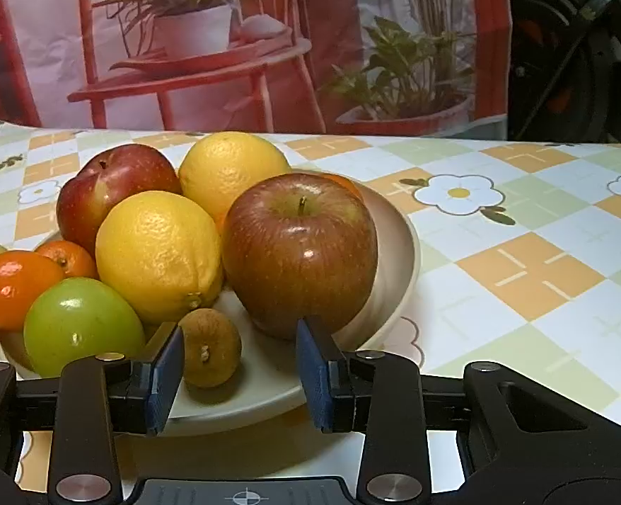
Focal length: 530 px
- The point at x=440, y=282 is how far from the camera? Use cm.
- 24 cm
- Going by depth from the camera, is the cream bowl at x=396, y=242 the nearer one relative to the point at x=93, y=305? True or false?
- False
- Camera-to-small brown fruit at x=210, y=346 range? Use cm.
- 18 cm
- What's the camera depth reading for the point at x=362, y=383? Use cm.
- 10 cm
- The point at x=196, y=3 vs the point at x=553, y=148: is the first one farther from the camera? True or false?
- True
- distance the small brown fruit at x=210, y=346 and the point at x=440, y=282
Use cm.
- 11 cm
